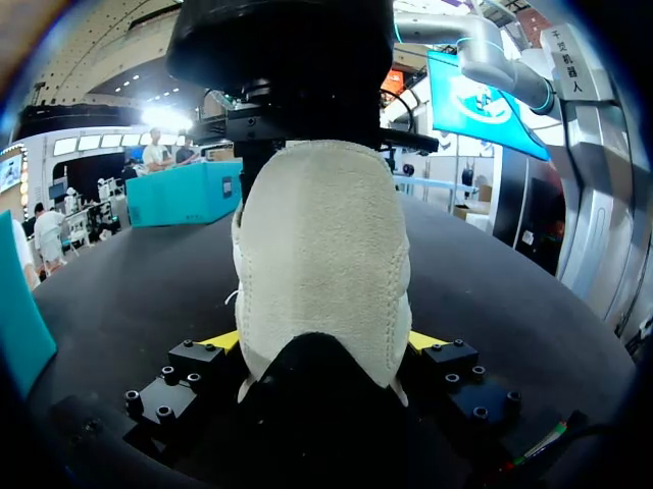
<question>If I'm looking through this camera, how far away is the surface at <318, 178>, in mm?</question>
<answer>70 millimeters</answer>
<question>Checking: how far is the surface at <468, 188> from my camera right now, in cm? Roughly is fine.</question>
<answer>219 centimeters</answer>
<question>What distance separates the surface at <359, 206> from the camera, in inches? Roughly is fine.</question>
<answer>3 inches</answer>
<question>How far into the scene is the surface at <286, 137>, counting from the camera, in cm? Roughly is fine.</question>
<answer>9 centimeters</answer>
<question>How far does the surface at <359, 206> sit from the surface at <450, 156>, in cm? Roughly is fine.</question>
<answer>446 centimeters</answer>
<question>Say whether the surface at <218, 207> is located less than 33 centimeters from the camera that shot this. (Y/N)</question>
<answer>N</answer>
